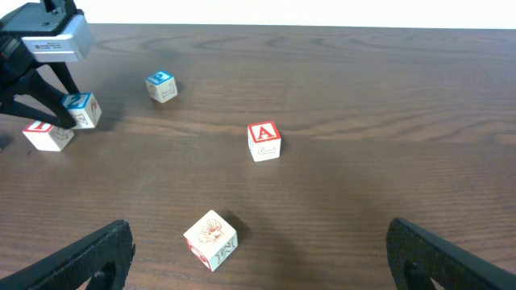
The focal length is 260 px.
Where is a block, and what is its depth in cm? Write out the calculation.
Location: (212, 241)
Edge pixels: (195, 223), (227, 255)
Size in pixels = sqrt((227 - 195)^2 + (255 - 223)^2) = 45 px
Real size ≈ 3.7 cm
Depth = focal length * real size / size in pixels = 260 * 3.7 / 45 = 21.4 cm
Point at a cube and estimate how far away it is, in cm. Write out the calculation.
Location: (160, 83)
Edge pixels: (155, 73), (168, 99)
Size in pixels = sqrt((168 - 155)^2 + (99 - 73)^2) = 29 px
Real size ≈ 3.9 cm
Depth = focal length * real size / size in pixels = 260 * 3.9 / 29 = 35.0 cm
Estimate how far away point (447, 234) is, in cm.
23.4
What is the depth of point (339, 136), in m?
0.32
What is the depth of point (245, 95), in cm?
38.1
